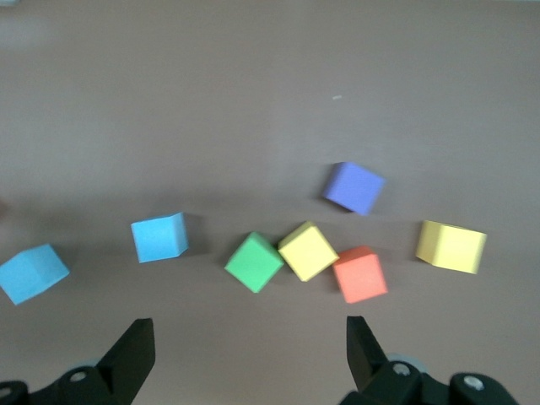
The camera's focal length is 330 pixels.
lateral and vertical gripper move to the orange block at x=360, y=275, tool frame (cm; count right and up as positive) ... (+15, -8)
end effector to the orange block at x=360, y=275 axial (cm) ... 31
